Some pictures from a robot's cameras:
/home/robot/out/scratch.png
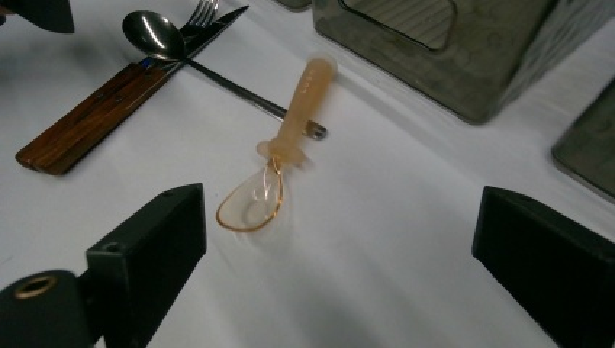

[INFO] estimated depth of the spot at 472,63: 15.5 centimeters
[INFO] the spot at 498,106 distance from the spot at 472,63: 3.2 centimeters
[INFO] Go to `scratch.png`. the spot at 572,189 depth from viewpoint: 14.6 centimeters
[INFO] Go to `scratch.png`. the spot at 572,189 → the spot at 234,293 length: 16.2 centimeters
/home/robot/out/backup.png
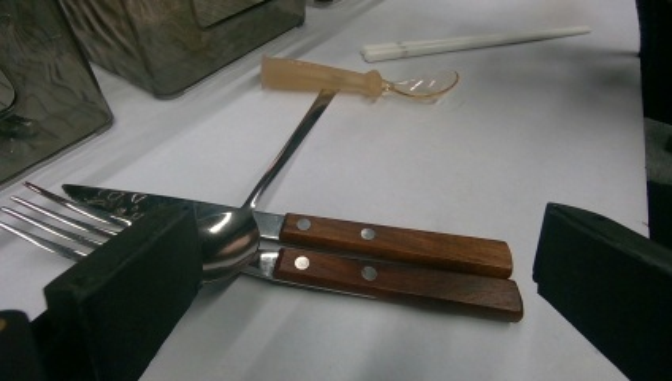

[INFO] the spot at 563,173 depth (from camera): 20.0 centimeters
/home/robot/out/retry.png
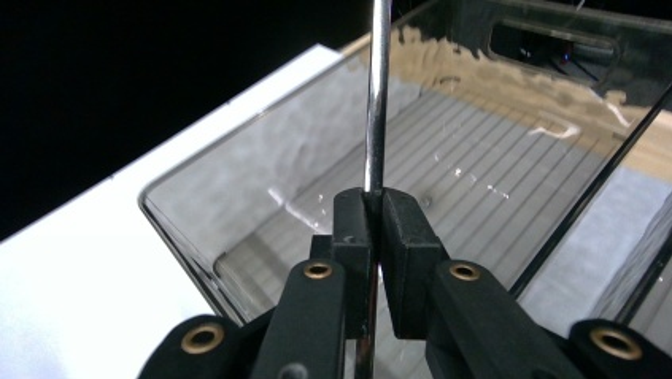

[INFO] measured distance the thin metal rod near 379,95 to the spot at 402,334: 6.2 centimeters
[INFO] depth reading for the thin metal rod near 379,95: 9.7 centimeters
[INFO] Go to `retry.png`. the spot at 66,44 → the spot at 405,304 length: 54.8 centimeters
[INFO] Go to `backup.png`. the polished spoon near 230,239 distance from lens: 12.7 centimeters
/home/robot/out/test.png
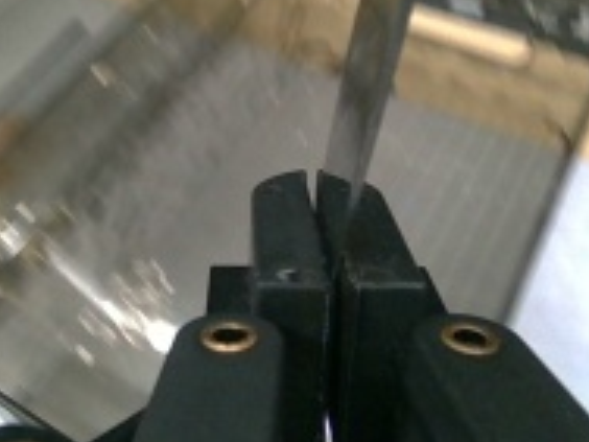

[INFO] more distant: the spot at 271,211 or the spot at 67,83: the spot at 67,83
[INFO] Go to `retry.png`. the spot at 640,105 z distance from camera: 21.1 centimeters
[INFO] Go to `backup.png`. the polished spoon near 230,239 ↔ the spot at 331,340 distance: 5.3 centimeters
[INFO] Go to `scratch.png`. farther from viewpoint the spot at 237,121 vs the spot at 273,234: the spot at 237,121
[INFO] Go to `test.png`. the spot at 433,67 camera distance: 35.4 centimeters
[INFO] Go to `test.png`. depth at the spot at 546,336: 28.9 centimeters
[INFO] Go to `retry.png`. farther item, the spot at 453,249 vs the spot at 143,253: the spot at 143,253
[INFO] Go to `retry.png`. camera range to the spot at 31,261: 25.4 centimeters
